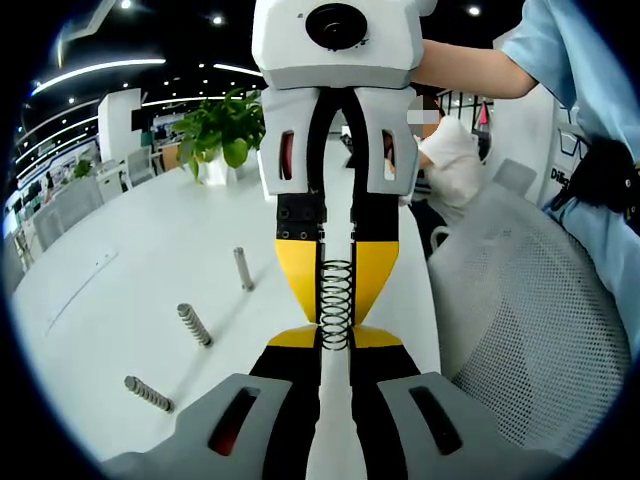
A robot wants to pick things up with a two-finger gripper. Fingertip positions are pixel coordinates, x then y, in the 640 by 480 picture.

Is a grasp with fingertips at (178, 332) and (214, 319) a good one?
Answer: Yes

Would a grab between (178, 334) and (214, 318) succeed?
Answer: Yes

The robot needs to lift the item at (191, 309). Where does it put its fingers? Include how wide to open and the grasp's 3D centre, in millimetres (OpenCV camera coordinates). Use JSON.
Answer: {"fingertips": [[180, 334], [213, 319]], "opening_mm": 39, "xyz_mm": [-125, 88, 158]}

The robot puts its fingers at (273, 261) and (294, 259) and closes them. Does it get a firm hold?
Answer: No

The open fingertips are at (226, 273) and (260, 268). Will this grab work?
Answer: Yes

